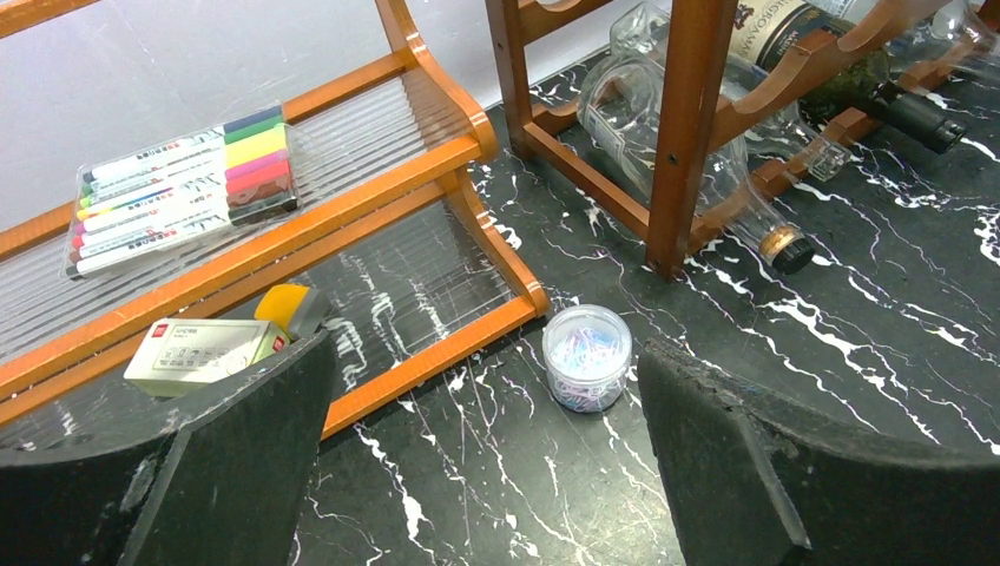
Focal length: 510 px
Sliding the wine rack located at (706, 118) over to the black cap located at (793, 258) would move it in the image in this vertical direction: down.
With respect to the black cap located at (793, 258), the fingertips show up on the left side of the frame.
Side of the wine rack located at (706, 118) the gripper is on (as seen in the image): left
